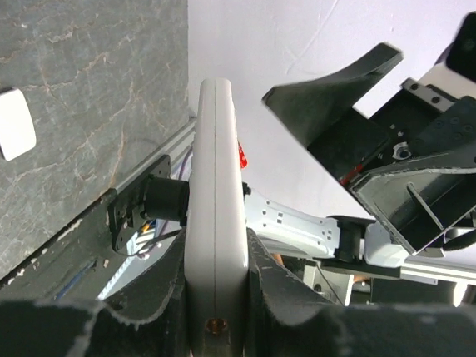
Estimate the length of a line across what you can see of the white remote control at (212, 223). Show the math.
True size ≈ 1.6 cm
Endpoints: (187, 223), (244, 223)
Size in pixels = 244 − 187 = 57 px
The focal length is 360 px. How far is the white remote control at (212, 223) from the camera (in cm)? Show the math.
Distance from the camera = focal length × true size / size in pixels = 360 × 1.6 / 57 = 10.1 cm
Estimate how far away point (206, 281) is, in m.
0.089
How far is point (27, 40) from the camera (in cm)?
28.5
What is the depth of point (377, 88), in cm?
69.2
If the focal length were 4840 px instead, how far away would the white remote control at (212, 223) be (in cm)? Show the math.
Distance from the camera = focal length × true size / size in pixels = 4840 × 1.6 / 57 = 135.9 cm
